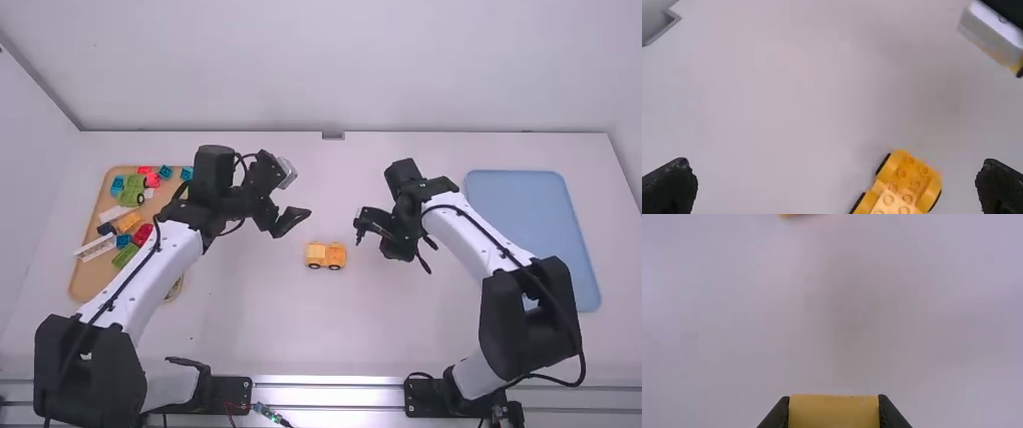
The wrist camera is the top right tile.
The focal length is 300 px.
the held block at x=1000, y=39 distance from fingertips = 12.1 centimeters
